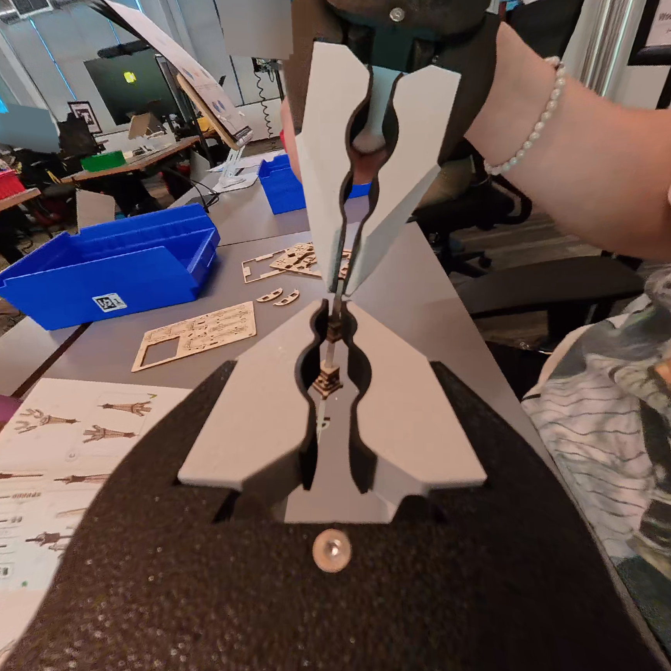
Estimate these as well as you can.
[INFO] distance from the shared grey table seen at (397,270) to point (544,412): 0.297 meters
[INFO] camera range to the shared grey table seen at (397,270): 0.486 meters
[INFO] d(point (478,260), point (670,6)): 1.337 meters
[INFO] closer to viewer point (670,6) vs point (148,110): point (670,6)
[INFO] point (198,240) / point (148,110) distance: 3.571 meters
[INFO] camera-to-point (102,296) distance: 0.494 meters
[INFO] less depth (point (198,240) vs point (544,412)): point (544,412)
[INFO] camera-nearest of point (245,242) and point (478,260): point (245,242)
